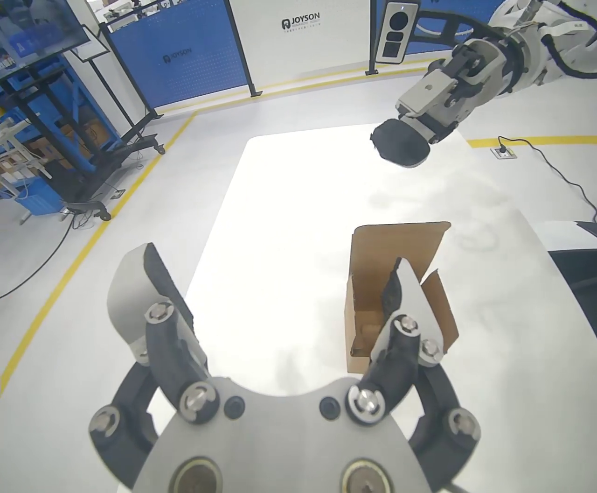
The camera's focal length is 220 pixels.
**Question:** am i right that point (272, 24) is further from camera than point (297, 331)
Return JSON.
**Answer:** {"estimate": true}

**Question:** point (155, 14) vs point (427, 176), which is further away
Return JSON.
**Answer:** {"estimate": "point (155, 14)"}

**Question:** Between point (311, 56) and point (454, 99), what's closest to the camera? Return JSON.
**Answer:** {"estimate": "point (454, 99)"}

